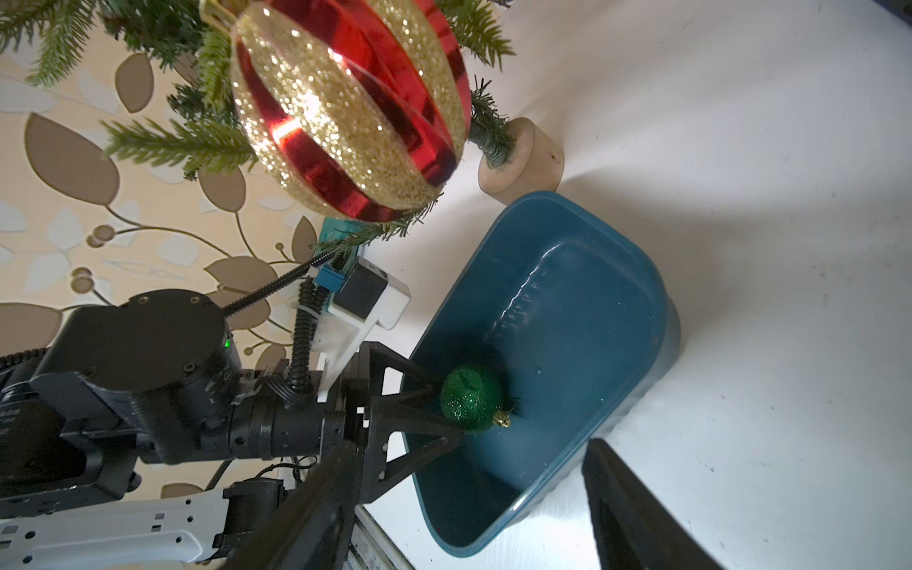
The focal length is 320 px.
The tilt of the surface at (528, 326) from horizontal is 2°.
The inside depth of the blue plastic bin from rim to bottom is 58 mm.
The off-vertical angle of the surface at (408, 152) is 8°.
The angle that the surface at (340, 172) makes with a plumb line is 15°.
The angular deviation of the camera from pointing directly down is 53°.
